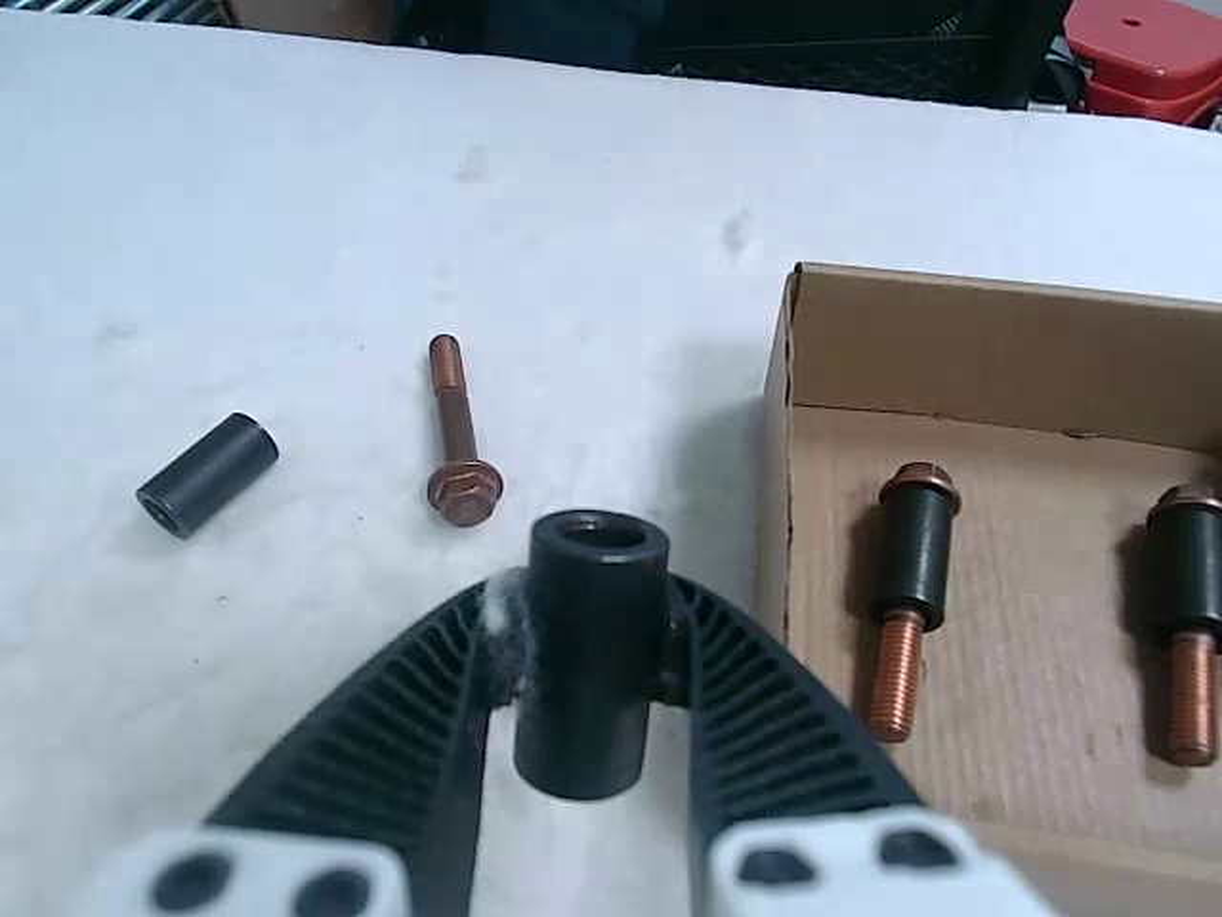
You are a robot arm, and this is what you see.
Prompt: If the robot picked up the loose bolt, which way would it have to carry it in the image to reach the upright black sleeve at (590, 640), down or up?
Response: down

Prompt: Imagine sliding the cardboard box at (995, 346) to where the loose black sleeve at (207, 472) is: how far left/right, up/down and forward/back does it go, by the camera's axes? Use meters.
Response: left 0.215 m, down 0.035 m, back 0.003 m

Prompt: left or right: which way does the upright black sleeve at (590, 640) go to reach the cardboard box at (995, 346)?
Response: right

